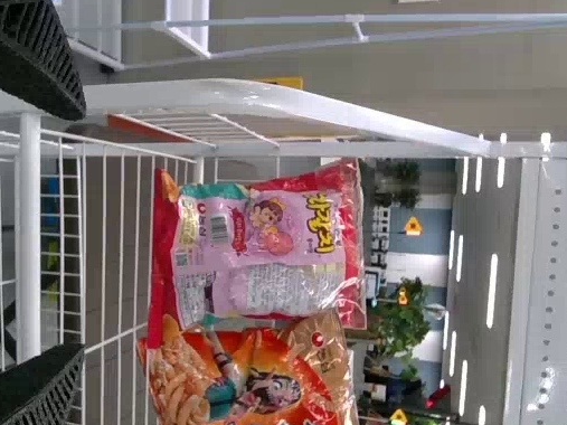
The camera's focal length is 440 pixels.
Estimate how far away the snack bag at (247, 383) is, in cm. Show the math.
True size ≈ 20.2 cm
Opposite edges: (153, 396), (350, 371)
Size in pixels = √((350 − 153)² + (396 − 371)²) = 199 px
Distance from the camera = focal length × true size / size in pixels = 440 × 20.2 / 199 = 44.7 cm
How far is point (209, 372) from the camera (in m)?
0.45
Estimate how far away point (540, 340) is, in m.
0.42
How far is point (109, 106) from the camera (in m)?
0.24
